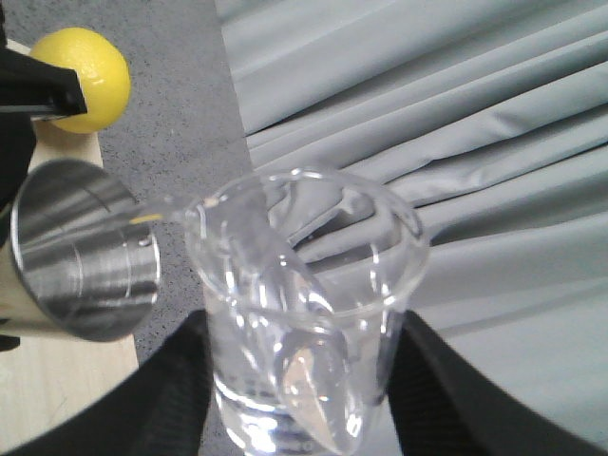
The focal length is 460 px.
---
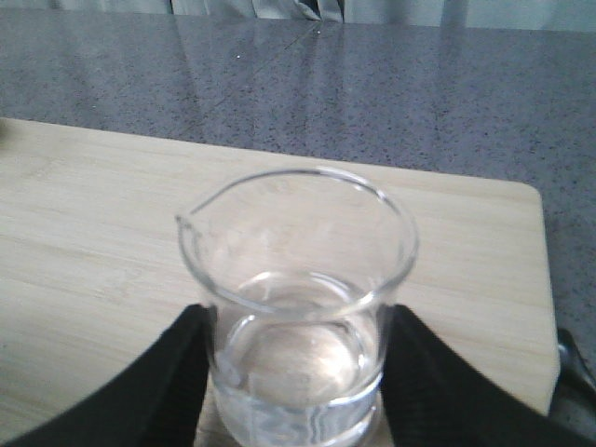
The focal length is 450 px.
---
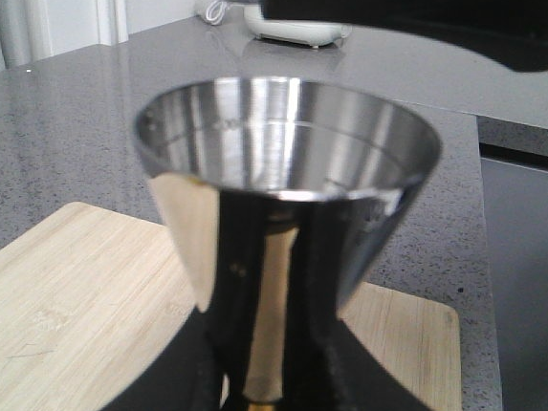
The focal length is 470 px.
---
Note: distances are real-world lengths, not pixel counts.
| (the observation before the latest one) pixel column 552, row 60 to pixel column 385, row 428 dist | 37.6cm. |
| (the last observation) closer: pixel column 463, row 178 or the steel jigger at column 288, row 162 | The steel jigger at column 288, row 162. |
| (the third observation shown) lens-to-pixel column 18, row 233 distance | 34.2cm. |
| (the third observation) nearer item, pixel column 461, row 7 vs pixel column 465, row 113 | Pixel column 461, row 7. |
